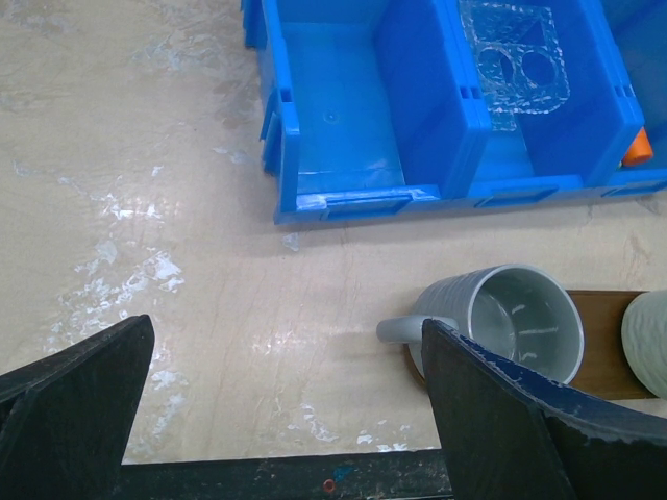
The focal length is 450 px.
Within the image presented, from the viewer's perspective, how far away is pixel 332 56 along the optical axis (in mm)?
466

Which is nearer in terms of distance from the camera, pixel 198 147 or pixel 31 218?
pixel 31 218

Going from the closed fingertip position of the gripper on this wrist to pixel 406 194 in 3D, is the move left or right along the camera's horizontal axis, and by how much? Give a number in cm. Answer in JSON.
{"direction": "right", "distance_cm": 7.6}

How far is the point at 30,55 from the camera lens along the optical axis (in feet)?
1.26

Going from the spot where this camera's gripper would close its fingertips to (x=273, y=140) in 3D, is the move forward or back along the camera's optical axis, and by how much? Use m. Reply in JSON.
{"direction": "forward", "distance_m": 0.208}

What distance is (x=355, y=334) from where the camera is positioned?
1.301ft

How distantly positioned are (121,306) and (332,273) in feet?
0.59

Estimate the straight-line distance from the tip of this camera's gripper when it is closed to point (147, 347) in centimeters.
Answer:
4.5

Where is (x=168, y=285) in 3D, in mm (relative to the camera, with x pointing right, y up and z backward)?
(-137, -30, -365)

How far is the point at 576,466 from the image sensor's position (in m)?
0.07

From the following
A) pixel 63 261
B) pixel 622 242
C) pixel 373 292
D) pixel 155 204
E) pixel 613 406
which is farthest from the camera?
pixel 622 242

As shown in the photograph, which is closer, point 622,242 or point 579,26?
point 579,26

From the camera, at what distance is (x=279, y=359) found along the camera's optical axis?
0.37 metres

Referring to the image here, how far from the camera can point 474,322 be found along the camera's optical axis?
0.39 meters

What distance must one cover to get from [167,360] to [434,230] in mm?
271

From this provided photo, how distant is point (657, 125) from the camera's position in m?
0.52

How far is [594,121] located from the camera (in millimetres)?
418

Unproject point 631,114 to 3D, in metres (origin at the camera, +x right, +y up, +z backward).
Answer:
(0.253, 0.116, -0.396)

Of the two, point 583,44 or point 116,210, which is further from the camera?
point 583,44

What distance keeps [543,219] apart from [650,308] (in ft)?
0.42

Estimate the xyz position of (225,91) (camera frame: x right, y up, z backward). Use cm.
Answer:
(-10.4, 15.2, -42.6)

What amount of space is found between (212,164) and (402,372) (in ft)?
0.83

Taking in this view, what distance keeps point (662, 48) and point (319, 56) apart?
375 millimetres

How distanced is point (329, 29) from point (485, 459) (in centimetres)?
47.0

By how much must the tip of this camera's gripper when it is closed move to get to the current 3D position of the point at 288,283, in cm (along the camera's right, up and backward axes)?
(-2.4, -0.4, -24.5)

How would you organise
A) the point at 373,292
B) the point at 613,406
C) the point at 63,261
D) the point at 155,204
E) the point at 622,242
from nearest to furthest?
the point at 613,406
the point at 63,261
the point at 155,204
the point at 373,292
the point at 622,242

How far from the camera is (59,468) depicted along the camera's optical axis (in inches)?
3.50
